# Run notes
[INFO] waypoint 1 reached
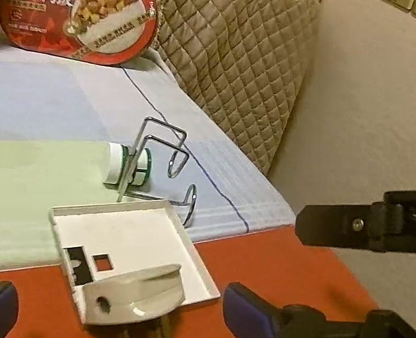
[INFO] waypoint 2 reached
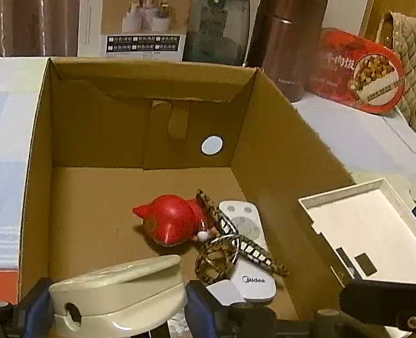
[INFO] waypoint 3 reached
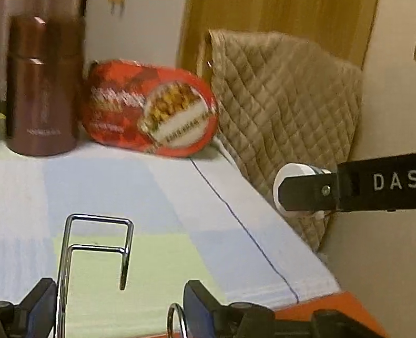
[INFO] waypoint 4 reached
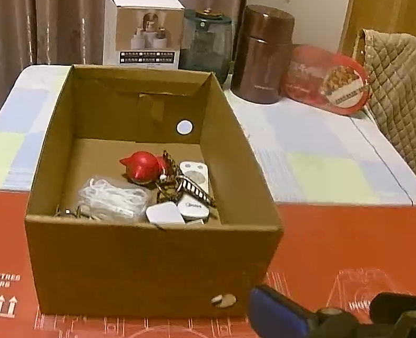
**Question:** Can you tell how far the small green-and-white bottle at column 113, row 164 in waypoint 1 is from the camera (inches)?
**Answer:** 11.1 inches

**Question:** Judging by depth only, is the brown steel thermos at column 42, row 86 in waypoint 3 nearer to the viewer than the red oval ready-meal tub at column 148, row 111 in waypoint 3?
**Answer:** yes

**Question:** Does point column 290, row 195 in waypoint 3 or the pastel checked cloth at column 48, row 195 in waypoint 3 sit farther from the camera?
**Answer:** the pastel checked cloth at column 48, row 195 in waypoint 3

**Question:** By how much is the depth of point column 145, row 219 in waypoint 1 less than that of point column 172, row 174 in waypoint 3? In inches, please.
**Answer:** 10.9 inches

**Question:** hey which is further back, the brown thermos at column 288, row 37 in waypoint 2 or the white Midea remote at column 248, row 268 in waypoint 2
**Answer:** the brown thermos

